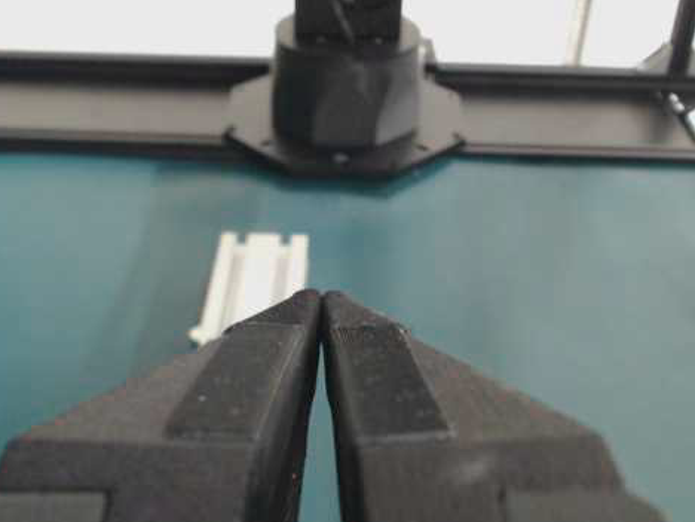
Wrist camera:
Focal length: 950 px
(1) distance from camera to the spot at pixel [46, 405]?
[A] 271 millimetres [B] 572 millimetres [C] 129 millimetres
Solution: B
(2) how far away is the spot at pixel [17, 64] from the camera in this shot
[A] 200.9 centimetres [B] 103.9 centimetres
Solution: B
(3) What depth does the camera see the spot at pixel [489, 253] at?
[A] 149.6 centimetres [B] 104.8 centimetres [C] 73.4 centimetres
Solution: C
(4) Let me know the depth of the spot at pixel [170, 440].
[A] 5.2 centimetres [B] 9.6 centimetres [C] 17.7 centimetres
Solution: B
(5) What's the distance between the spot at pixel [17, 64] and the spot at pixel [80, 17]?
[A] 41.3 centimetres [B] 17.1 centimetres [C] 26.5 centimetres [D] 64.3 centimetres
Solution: A
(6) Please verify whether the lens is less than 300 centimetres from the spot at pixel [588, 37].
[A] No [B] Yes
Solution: B
